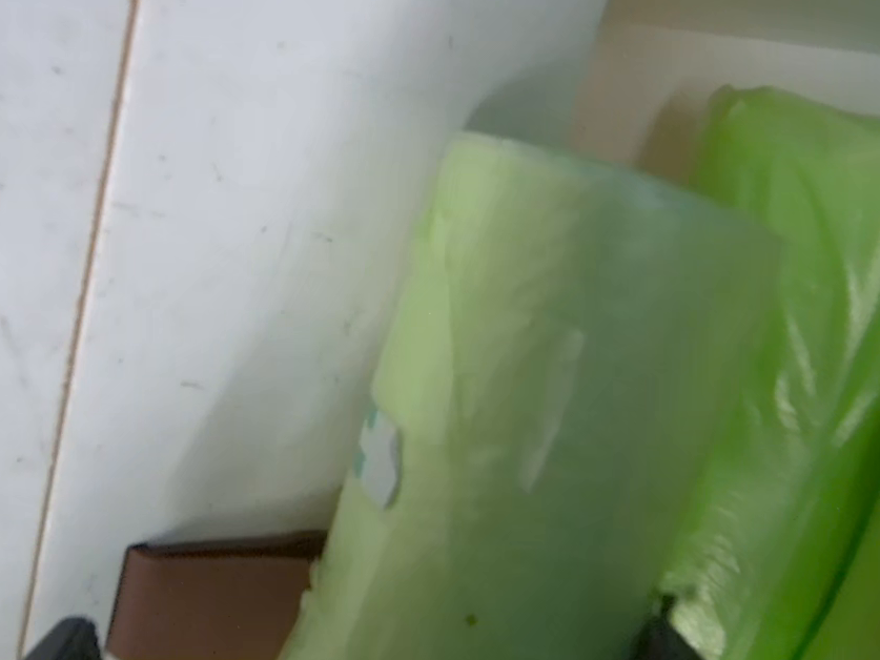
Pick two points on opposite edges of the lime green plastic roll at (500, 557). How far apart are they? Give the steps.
Real size ≈ 4.3 cm
Edge pixels: (339, 505), (653, 606)
Apparent size = √((653 − 339)² + (606 − 505)²) = 330 px
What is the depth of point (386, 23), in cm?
10.2
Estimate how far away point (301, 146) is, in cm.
10.2
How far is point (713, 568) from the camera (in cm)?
12.2
